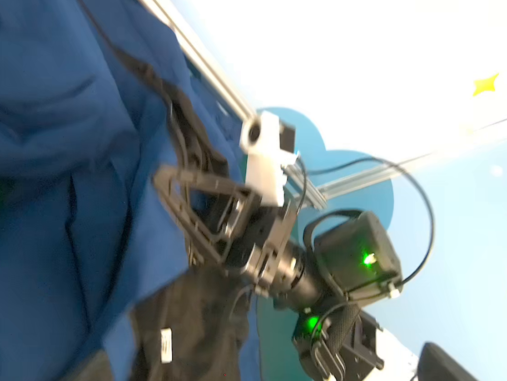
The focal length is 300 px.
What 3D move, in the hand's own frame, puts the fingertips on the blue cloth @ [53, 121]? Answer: left 19.3 cm, up 0.7 cm, forward 22.2 cm
